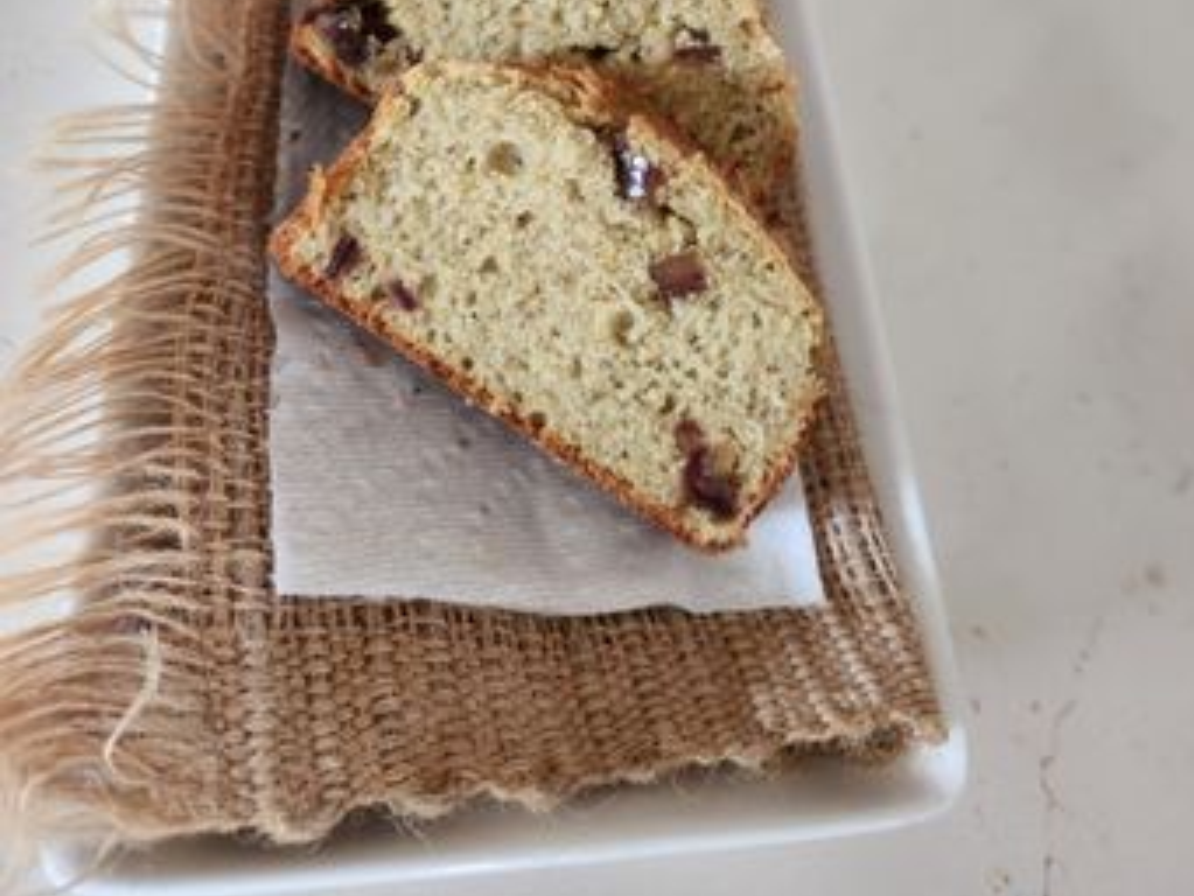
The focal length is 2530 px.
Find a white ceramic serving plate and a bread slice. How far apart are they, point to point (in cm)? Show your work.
White ceramic serving plate: at (663, 803), depth ≈ 41.0 cm
Bread slice: at (572, 288), depth ≈ 42.9 cm
Offset in the image plane ≈ 8.3 cm
Depth offset = 42.9 − 41.0 = 1.9 cm
Distance = √(offset in the image plane² + depth offset²) = √(8.3² + 1.9²) = 8.5 cm
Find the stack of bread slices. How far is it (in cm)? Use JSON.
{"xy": [568, 1], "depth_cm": 45.1}
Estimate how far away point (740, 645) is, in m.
0.426
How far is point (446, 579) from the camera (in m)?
0.416
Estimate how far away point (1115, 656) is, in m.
0.472
